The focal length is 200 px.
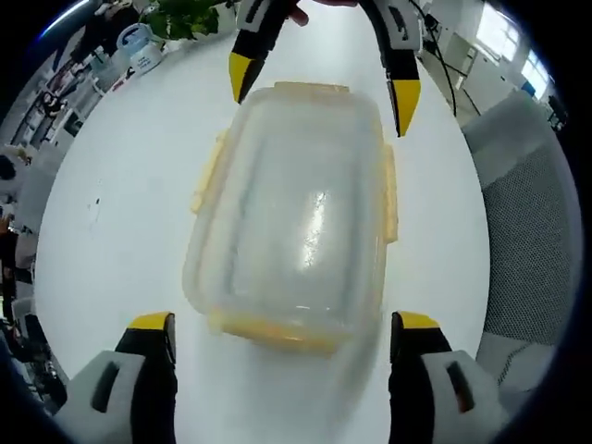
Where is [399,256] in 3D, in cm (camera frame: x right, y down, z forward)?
(9.9, 3.0, 15.9)

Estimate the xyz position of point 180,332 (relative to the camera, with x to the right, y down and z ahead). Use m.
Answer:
(-0.114, 0.112, 0.156)

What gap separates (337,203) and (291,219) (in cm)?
4.5

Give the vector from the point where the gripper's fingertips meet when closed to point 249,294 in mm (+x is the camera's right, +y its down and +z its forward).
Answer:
(-34, 12, 38)

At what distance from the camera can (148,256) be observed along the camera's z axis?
0.601 ft

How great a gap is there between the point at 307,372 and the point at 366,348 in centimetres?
5.7

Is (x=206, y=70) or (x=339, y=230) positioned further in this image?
(x=206, y=70)

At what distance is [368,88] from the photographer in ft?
0.749

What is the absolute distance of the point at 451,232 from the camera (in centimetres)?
15.8

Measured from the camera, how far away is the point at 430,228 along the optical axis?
0.163 meters

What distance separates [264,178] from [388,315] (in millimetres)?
177

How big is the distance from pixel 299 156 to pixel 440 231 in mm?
171

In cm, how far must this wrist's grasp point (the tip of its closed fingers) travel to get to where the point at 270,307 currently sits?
4.2

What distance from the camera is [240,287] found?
165 mm

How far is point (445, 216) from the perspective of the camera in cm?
16.4

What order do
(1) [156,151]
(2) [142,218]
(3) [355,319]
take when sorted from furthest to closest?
1. (1) [156,151]
2. (2) [142,218]
3. (3) [355,319]

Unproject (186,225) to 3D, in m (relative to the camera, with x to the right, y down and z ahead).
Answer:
(-0.112, 0.002, 0.189)

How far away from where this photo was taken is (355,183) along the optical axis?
0.183 meters

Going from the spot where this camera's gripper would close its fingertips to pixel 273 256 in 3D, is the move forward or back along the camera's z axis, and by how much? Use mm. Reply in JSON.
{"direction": "forward", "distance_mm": 46}

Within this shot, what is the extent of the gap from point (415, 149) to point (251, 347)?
0.278 metres

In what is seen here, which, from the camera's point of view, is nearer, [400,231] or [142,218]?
[400,231]

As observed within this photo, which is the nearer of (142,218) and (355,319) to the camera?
(355,319)

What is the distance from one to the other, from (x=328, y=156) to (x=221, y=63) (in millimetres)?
352

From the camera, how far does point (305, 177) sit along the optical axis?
18.8cm

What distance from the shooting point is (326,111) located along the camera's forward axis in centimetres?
21.6

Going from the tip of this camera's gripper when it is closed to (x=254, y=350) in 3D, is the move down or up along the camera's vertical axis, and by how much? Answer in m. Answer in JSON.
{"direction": "down", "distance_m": 0.063}

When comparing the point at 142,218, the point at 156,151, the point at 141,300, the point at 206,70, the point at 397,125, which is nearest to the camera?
the point at 397,125
